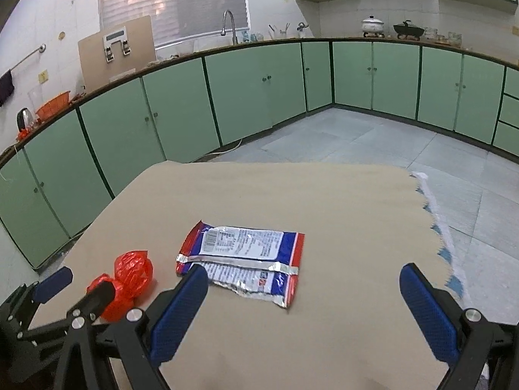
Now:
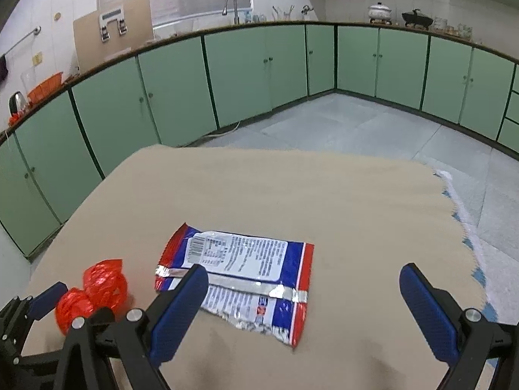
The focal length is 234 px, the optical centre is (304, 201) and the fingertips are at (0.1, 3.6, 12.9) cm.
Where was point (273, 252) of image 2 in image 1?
[271, 240]
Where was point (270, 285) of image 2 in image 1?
[269, 262]
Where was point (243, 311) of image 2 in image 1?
[248, 284]
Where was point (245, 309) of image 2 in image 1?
[250, 281]
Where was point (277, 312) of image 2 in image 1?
[275, 283]
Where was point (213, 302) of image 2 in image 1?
[225, 278]
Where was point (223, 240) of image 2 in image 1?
[232, 233]
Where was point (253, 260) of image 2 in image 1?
[256, 246]
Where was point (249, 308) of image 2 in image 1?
[253, 281]
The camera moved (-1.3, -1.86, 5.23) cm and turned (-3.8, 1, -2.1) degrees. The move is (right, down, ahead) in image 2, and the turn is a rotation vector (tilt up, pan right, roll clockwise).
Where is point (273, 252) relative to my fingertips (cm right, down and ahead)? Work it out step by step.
Match in image 1: (271, 240)
Lens distortion: small
Without the rotation = (271, 240) rotated by (3.8, -1, 2.1) degrees = (266, 223)
Shift in y = 223 - 252 = -29 px
Pixels from centre = 223 - 201 = 22 px
Depth = (focal length * move down - pixels from centre * move ahead) / shift = (234 * (-1.86) - 22 * 5.23) / (-29) = (-435.24 - 115.06) / (-29) = -550.3 / (-29) = 19.0 cm
Right of the camera ≈ -2.6 cm
Down from the camera ≈ 4.3 cm
From the fingertips = (right, down, depth) - fingertips = (-2.6, 4.3, 19.0) - (0.1, 3.6, 12.9) = (-2.7, 0.7, 6.1) cm
Between the fingers? no
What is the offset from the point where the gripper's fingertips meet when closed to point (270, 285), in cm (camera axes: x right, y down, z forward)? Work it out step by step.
Match in image 1: (269, 262)
Lens distortion: small
Without the rotation = (269, 262) rotated by (3.8, -1, 2.1) degrees = (263, 244)
Shift in y = 244 - 285 = -41 px
Pixels from centre = 244 - 201 = 43 px
Depth = (focal length * move down - pixels from centre * move ahead) / shift = (234 * (-1.86) - 43 * 5.23) / (-41) = (-435.24 - 224.89) / (-41) = -660.13 / (-41) = 16.1 cm
Right of the camera ≈ -2.5 cm
Down from the camera ≈ 6.1 cm
From the fingertips = (right, down, depth) - fingertips = (-2.5, 6.1, 16.1) - (0.1, 3.6, 12.9) = (-2.6, 2.5, 3.2) cm
Between the fingers? no
